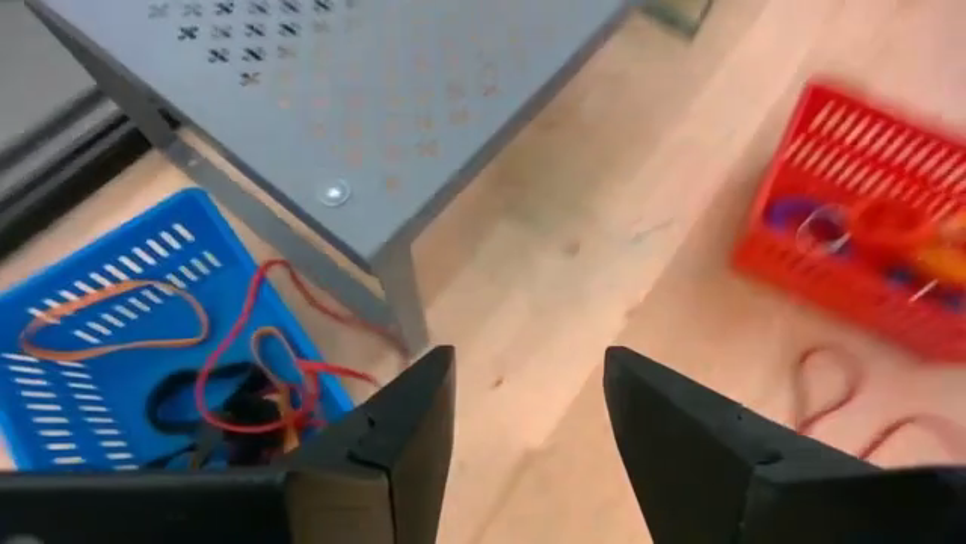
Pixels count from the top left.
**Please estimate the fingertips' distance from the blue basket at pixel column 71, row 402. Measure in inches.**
Measured at the fingertips, my distance to the blue basket at pixel column 71, row 402 is 9 inches.

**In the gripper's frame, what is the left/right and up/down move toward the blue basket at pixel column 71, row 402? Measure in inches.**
The sideways and vertical offset from the gripper's axis to the blue basket at pixel column 71, row 402 is 8 inches left and 3 inches down.

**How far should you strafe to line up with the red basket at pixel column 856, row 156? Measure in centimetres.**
Lining my fingers up with the red basket at pixel column 856, row 156 takes a sideways move of 21 centimetres right.

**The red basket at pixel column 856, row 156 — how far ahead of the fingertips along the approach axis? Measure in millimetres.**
The along-axis distance from the fingertips to the red basket at pixel column 856, row 156 works out to 200 millimetres.

